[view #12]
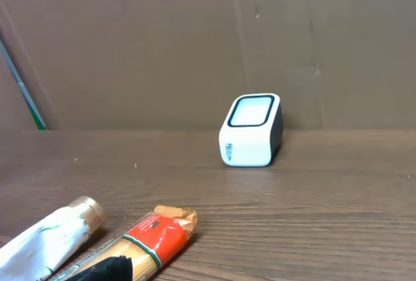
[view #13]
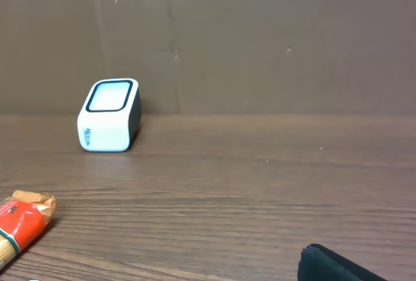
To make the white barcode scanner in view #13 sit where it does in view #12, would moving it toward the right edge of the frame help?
yes
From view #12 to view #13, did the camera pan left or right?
right
